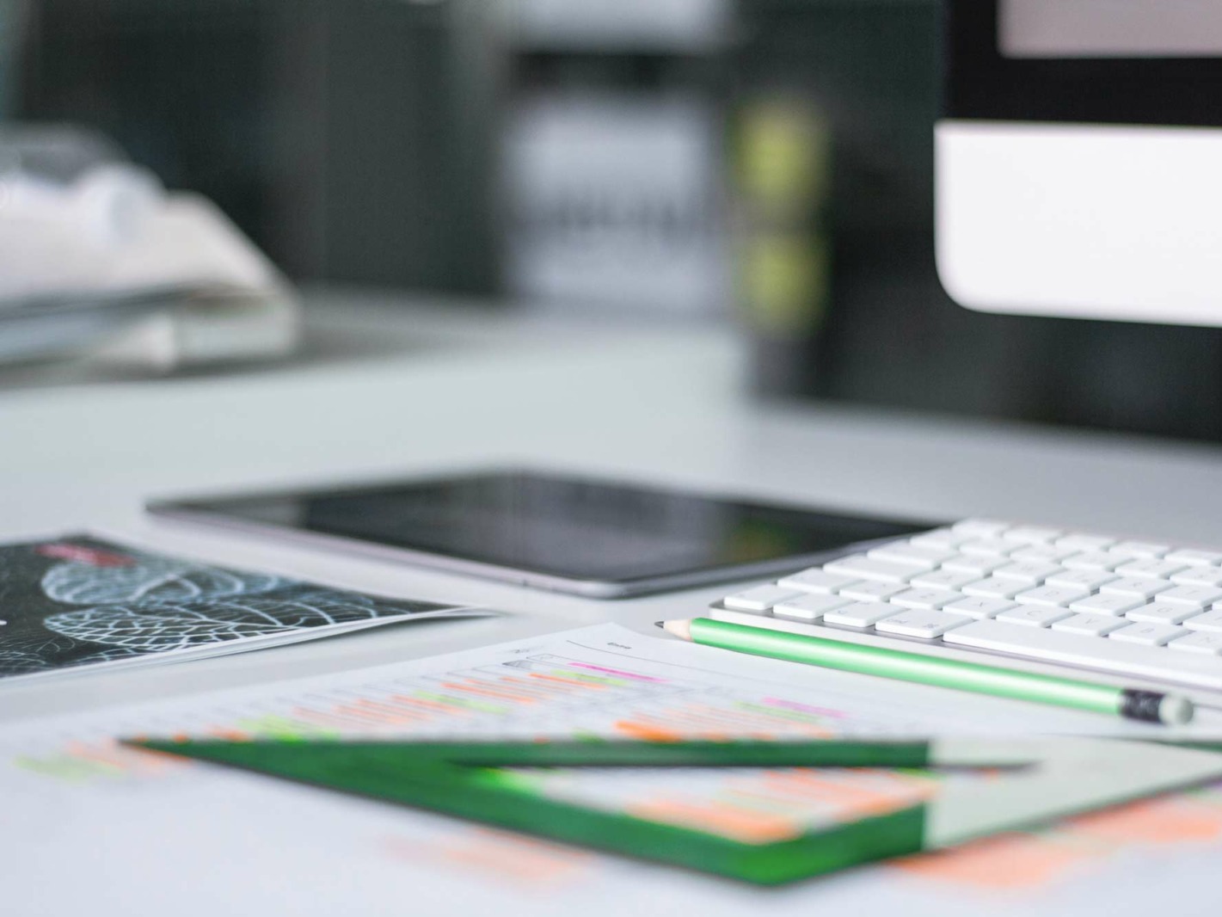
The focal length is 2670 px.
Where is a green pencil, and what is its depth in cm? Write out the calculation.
Pixel: (936, 672)
Opposite edges: (660, 623), (1192, 713)
Size in the image = √((1192 - 660)² + (713 - 623)²) = 540 px
True size ≈ 14.9 cm
Depth = focal length · true size / size in the image = 2670 · 14.9 / 540 = 73.7 cm
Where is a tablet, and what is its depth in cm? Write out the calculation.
Pixel: (550, 532)
Opposite edges: (149, 510), (930, 526)
Size in the image = √((930 - 149)² + (526 - 510)²) = 781 px
True size ≈ 28.1 cm
Depth = focal length · true size / size in the image = 2670 · 28.1 / 781 = 96.1 cm
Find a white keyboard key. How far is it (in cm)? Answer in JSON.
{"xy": [1104, 655], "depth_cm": 73.3}
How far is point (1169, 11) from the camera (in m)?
0.922
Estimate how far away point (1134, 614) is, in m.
0.767
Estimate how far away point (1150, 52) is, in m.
0.928
